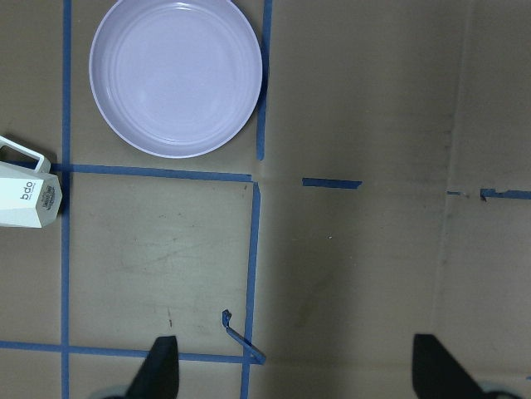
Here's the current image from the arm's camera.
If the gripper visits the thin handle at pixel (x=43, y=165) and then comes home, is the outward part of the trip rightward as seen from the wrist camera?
No.
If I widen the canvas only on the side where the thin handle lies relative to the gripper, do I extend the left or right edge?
Left.
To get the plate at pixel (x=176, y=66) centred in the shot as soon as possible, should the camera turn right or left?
Left.
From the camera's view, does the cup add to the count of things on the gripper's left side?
Yes.
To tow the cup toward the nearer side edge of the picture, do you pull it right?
No.
